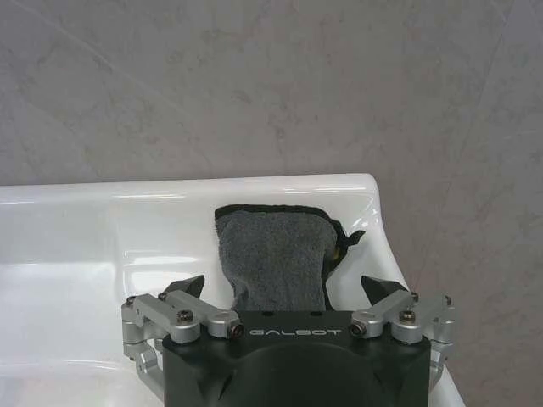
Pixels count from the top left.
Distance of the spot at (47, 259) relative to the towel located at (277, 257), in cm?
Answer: ~20.5 cm
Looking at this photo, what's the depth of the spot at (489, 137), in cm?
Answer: Around 26.9 cm.
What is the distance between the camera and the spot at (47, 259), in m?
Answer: Around 0.279 m.
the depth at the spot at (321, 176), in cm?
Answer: 27.1 cm or so.
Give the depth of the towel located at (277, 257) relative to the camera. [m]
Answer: Depth: 0.208 m.
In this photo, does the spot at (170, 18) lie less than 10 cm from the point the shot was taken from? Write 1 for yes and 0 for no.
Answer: 0
